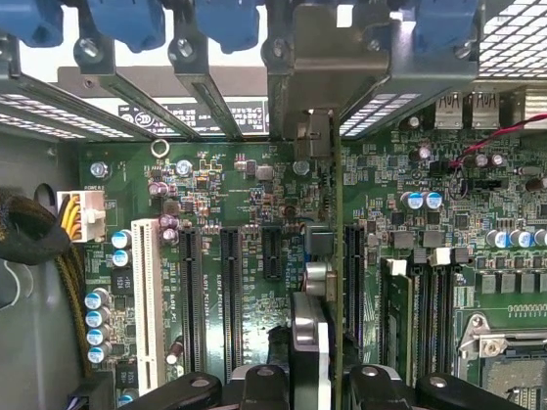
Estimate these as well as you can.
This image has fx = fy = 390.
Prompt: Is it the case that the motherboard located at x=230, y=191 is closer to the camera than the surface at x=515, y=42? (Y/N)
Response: N

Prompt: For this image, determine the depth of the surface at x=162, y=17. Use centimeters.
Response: ~7.8 cm

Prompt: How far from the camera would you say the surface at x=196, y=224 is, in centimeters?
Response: ~19.3 cm

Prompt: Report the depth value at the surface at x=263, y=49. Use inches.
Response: ~3.3 in

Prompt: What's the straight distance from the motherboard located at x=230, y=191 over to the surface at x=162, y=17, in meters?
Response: ~0.118 m

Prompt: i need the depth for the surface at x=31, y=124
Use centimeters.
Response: ~14.1 cm

